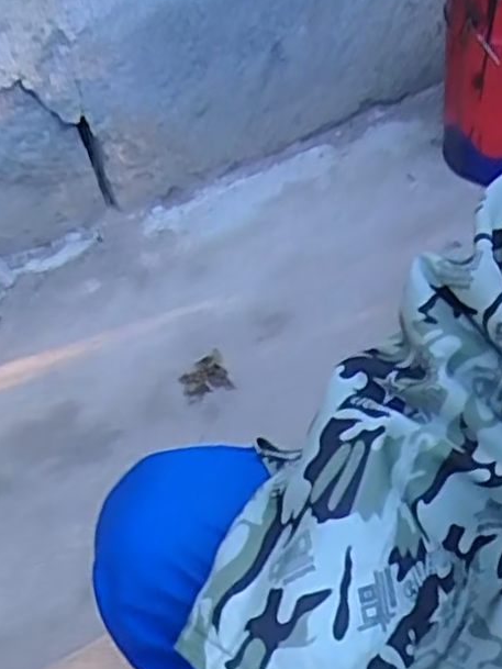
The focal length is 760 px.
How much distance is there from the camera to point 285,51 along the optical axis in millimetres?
1456

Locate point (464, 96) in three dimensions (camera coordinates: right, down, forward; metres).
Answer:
(0.360, -0.399, 1.306)

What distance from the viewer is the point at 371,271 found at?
124.6 cm

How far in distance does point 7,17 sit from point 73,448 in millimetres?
622

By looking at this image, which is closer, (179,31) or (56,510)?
(56,510)

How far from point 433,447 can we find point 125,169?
115.1 cm

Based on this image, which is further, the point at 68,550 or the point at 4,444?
the point at 4,444

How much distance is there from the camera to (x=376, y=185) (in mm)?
1505

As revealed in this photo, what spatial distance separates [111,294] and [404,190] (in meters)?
0.574

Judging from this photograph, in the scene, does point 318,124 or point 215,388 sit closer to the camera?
point 215,388

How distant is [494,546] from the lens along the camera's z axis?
0.375m

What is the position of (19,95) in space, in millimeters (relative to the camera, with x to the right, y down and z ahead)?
(-349, -360, 1232)

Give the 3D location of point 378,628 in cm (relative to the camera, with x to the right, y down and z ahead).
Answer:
(5.5, 12.8, 31.9)

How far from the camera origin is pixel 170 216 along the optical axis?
4.710ft

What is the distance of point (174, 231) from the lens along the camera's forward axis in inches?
55.47

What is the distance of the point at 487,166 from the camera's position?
1.324 m

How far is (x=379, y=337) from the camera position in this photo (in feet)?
3.838

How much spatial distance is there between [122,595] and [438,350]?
0.216 meters

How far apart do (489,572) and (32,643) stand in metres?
0.665

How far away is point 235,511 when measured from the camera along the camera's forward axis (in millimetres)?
415

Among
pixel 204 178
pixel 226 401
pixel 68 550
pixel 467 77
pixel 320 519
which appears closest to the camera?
pixel 320 519

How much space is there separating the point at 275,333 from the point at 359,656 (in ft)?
2.853

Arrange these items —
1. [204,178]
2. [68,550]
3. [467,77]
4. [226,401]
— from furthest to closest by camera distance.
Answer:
[204,178] → [467,77] → [226,401] → [68,550]
